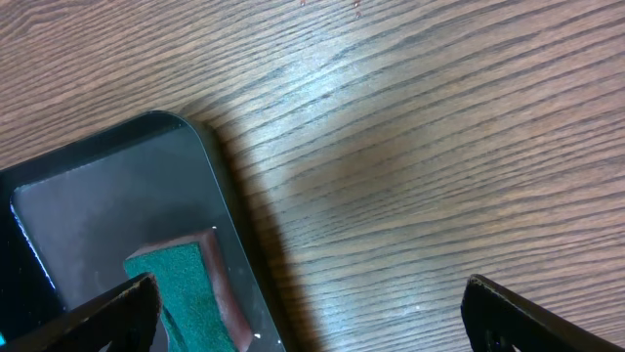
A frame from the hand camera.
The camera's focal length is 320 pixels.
<question>How far away does point (598, 185) sit from the point where this was shot?</question>
<answer>About 0.195 meters.</answer>
<question>How much is the distance from point (337, 182) to point (208, 60)?</question>
<answer>About 0.115 meters.</answer>
<question>Give me the range from the camera to point (590, 100).</question>
<answer>About 0.186 meters.</answer>
